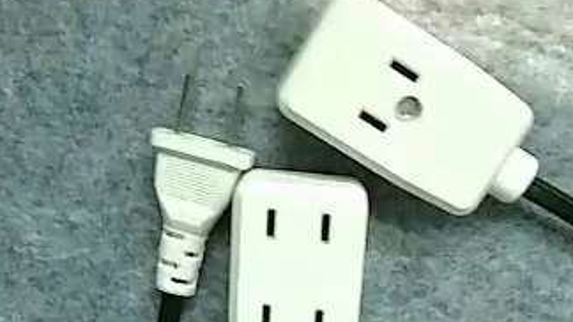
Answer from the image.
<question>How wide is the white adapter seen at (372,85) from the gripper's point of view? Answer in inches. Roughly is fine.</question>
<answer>1</answer>
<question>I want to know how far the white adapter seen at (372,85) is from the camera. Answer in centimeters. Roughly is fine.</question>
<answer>16</answer>
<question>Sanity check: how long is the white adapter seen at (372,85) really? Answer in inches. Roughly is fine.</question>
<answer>2</answer>
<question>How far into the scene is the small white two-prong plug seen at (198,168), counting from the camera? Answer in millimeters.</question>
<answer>187</answer>
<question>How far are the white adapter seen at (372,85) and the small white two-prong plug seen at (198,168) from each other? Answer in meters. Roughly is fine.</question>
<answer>0.04</answer>
